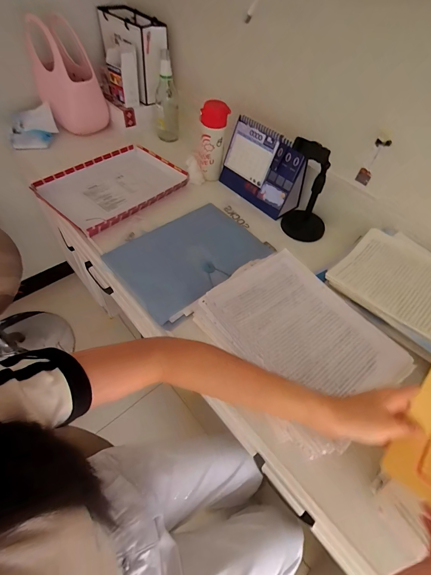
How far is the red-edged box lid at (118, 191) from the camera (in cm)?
77.4
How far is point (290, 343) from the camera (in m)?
0.464
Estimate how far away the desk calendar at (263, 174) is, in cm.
75.2
